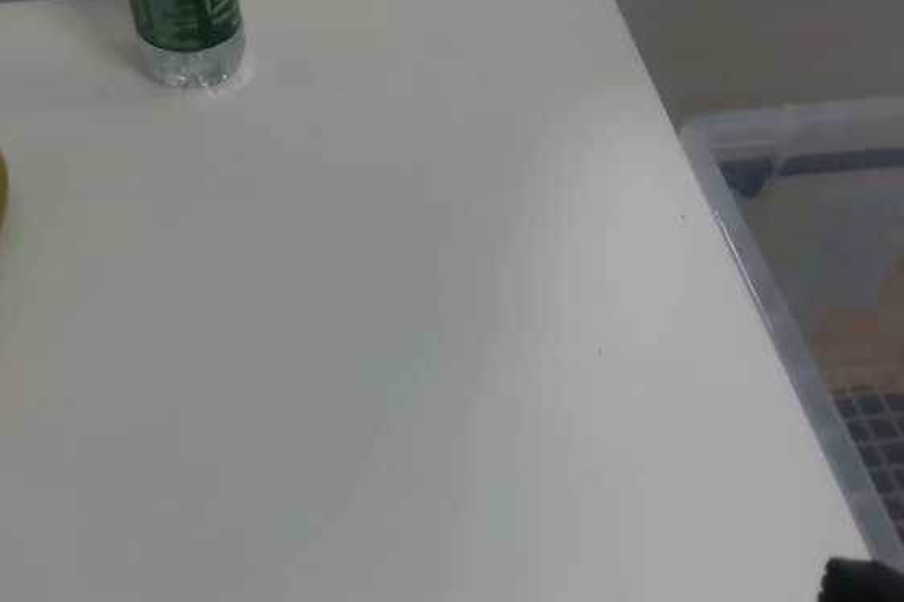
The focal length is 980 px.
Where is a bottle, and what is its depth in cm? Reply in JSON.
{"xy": [194, 39], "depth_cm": 54.7}
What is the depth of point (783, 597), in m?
0.40
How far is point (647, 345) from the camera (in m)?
0.47
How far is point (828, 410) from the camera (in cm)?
45.3
